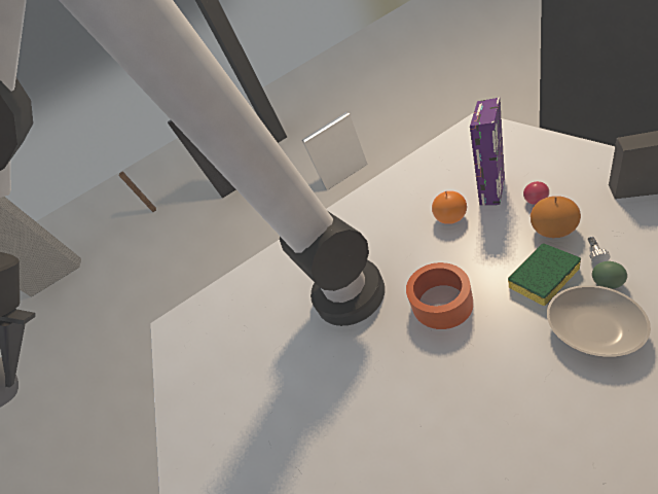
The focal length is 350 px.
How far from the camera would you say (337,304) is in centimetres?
62.9

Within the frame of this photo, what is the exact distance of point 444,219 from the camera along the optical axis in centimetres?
68.3

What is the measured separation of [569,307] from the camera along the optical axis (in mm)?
498

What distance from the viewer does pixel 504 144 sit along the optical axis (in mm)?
822

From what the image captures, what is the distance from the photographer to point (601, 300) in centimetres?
48.5

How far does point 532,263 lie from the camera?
548 mm

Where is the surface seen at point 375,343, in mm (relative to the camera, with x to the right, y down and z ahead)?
(79, 161, 585)

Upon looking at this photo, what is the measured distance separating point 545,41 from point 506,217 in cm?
63.5

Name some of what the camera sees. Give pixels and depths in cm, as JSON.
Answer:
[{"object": "box", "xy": [487, 150], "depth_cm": 62.0}, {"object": "ball", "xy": [610, 275], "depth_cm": 48.1}]

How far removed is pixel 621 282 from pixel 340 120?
1740mm

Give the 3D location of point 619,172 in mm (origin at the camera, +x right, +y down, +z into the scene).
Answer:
(475, -122, 569)

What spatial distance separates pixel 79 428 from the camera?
1581mm

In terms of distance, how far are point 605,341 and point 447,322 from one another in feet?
0.644

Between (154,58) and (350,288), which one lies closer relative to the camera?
(154,58)

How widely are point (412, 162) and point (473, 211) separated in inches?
10.41

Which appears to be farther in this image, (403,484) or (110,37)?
(403,484)

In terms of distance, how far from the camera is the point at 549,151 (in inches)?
29.43
